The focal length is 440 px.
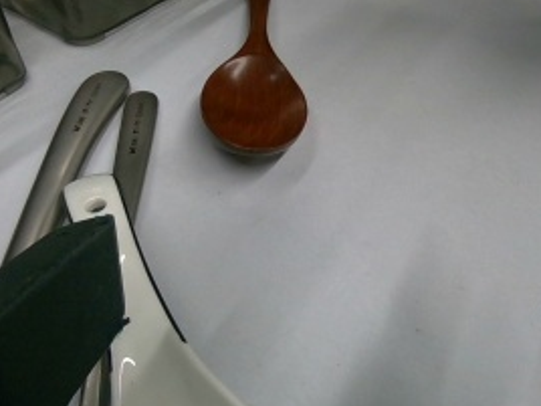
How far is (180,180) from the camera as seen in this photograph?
16.3 cm

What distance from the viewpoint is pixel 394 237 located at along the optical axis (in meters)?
0.155

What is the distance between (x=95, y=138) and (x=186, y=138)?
0.110 feet

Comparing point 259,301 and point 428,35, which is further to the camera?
point 428,35

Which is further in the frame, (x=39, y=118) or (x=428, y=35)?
(x=428, y=35)

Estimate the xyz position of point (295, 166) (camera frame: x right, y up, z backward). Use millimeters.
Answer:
(10, 14, -172)

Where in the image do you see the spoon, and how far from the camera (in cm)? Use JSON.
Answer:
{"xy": [257, 102], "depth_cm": 17.1}

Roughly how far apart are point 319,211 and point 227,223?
0.111 ft

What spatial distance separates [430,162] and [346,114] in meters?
0.043

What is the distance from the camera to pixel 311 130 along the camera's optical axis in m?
0.186

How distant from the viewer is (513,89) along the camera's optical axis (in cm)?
21.8

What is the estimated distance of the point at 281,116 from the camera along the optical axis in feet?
0.552

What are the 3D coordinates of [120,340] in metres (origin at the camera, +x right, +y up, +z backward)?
(-0.037, -0.034, -0.110)

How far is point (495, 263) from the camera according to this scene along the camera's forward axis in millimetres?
152

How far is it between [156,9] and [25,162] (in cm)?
11.4

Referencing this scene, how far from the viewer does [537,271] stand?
151 millimetres

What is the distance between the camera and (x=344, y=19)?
244mm

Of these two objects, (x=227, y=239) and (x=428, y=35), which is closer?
(x=227, y=239)
